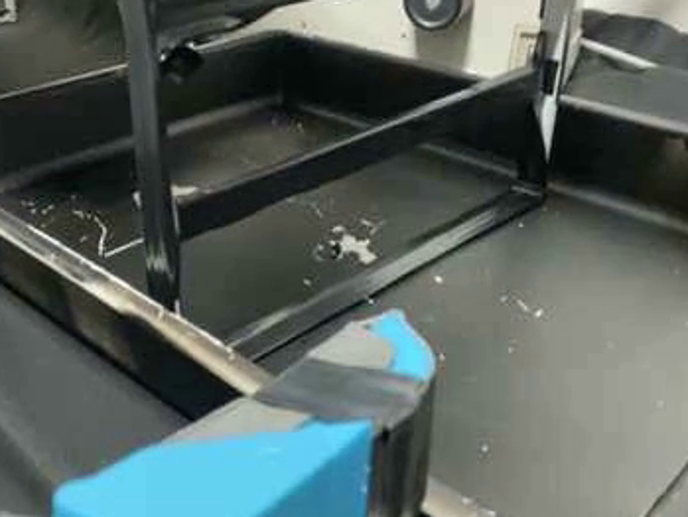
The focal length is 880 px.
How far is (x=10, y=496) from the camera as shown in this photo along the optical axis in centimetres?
25.6

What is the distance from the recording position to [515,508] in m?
0.264

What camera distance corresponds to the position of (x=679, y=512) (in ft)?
0.661

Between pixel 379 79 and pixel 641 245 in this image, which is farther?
pixel 379 79

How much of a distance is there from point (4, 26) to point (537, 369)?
0.579m

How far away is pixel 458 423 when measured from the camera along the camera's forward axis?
0.295 metres

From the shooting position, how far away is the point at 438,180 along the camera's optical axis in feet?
1.516

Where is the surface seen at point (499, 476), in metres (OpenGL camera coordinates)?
(0.047, -0.066, -0.275)

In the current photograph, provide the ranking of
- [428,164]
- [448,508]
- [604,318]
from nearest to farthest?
[448,508] → [604,318] → [428,164]

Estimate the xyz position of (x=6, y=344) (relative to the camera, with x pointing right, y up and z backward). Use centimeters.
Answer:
(-12.6, -3.2, -32.4)

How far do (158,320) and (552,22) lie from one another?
0.239 metres

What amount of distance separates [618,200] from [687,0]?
31.2 centimetres

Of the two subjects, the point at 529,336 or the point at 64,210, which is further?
the point at 64,210

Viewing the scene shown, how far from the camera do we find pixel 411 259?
1.247 feet

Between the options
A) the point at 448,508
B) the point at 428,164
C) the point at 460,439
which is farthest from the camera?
the point at 428,164

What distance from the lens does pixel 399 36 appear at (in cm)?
58.0

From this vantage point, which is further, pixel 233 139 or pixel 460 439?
pixel 233 139

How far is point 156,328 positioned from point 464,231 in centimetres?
17.8

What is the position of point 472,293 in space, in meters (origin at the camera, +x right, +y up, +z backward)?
(0.052, -0.014, -0.365)

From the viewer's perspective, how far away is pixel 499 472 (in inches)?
10.85

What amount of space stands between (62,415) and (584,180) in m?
0.277

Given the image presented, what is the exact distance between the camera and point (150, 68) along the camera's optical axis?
24.1 cm

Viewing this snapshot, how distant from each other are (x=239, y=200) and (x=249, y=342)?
6.1 centimetres
